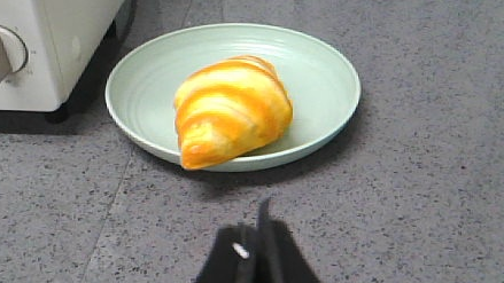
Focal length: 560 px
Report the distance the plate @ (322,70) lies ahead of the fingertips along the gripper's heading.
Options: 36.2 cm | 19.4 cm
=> 36.2 cm
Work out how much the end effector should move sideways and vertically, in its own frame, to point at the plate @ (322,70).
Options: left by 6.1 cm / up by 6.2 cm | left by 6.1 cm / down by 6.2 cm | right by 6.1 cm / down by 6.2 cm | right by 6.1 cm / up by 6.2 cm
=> right by 6.1 cm / down by 6.2 cm
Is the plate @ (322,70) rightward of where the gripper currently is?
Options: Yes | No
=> Yes
